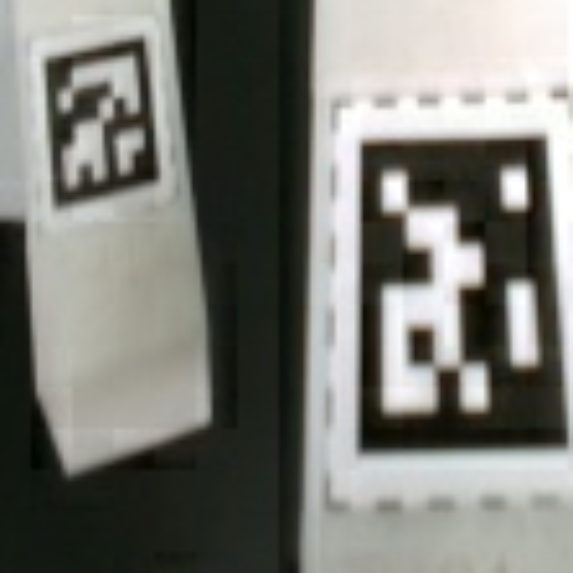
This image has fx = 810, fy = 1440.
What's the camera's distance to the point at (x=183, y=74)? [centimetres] approximately 20.7 centimetres
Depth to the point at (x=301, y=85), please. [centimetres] approximately 20.8 centimetres
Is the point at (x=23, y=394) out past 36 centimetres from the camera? no
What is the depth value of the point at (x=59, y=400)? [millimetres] approximately 160 millimetres
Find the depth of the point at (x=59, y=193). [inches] approximately 6.6 inches
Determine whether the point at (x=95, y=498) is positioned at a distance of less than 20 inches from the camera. yes
